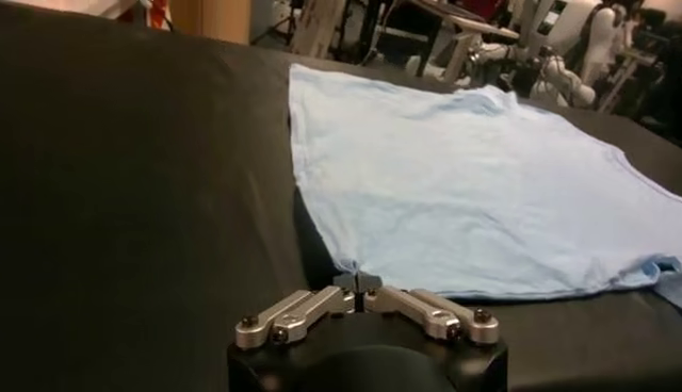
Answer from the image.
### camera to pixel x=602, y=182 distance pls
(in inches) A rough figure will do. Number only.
19

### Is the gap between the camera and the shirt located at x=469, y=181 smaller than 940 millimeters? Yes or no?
Yes

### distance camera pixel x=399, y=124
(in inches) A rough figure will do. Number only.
19

